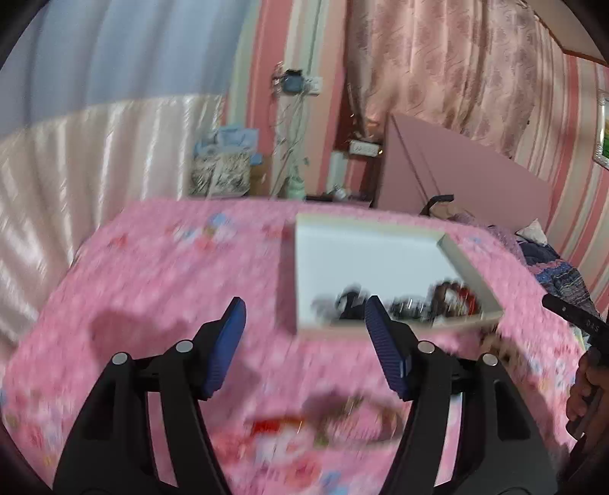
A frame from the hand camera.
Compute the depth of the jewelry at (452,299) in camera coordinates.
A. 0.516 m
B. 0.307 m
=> B
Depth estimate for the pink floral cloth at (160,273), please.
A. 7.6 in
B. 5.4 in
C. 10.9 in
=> C
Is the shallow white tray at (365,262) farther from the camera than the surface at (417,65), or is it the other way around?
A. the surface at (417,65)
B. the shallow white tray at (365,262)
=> A
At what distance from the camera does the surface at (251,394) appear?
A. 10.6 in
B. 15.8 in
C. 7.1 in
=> C
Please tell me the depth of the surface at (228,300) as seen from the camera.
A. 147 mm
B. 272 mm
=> B
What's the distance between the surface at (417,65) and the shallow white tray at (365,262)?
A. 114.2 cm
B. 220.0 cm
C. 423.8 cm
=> A
